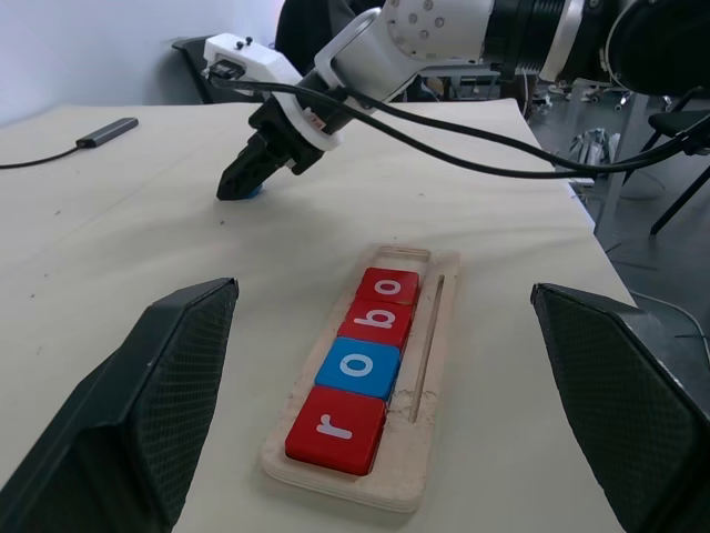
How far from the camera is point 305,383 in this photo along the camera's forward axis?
208mm

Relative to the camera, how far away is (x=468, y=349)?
0.238 metres

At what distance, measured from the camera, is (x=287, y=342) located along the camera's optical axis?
9.82 inches

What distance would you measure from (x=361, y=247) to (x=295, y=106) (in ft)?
0.374

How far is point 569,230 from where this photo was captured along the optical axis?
1.123 feet

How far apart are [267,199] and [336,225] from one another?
9.1cm

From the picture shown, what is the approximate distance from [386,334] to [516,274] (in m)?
0.118

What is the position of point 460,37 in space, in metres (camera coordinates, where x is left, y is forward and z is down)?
(-0.066, 0.269, -0.144)

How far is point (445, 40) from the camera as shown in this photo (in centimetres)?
27.3

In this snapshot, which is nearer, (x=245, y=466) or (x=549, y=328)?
(x=549, y=328)

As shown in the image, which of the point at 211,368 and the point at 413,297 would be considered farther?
the point at 413,297

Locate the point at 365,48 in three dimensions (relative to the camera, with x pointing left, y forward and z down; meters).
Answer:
(-0.007, 0.291, -0.148)

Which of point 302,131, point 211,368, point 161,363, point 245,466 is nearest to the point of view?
point 161,363

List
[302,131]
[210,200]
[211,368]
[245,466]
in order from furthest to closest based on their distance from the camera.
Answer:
[210,200] > [302,131] > [245,466] > [211,368]

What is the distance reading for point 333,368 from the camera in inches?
8.26

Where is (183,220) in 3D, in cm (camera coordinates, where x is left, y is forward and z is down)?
(15.3, 39.0, -4.4)

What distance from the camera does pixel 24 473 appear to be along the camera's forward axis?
54 mm

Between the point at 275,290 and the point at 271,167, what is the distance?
130mm

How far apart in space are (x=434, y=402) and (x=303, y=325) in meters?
0.095

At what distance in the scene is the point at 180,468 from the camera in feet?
0.235

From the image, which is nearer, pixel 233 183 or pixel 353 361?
pixel 353 361

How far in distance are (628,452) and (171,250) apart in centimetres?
33.6

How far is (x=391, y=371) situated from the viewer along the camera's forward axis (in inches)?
8.10
